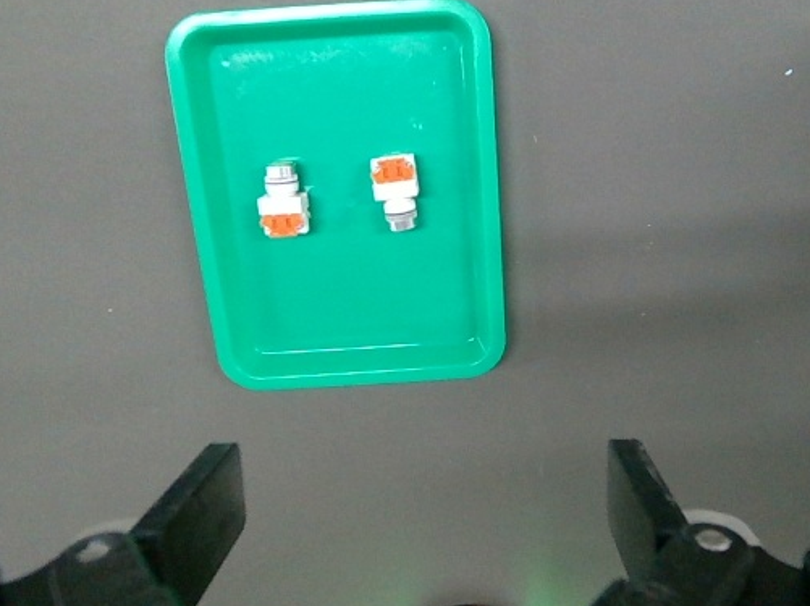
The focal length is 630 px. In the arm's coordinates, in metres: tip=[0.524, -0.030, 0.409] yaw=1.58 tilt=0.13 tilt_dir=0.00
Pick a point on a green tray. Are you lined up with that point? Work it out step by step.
Green tray: pixel (324, 86)
Spot straight below the gripper: (455, 214)
Offset right in the image ≈ -0.109 m
Offset up in the image ≈ 0.114 m
Image right, in the arm's axes = (cos(yaw), sin(yaw)) = (cos(1.58), sin(1.58)) = (-0.009, 1.000)
Image up, in the arm's axes = (-sin(yaw), cos(yaw)) = (-1.000, -0.009)
Move = offset right × image right + offset up × image up = -0.109 × (-0.009, 1.000) + 0.114 × (-1.000, -0.009) = (-0.113, -0.110) m
Target = tip + move = (0.524, -0.030) + (-0.113, -0.110) = (0.411, -0.140) m
Length of the move = √((-0.113)² + (-0.110)²) = 0.158 m
Lined up (within 0.02 m)? 0.158 ≥ 0.02, so no
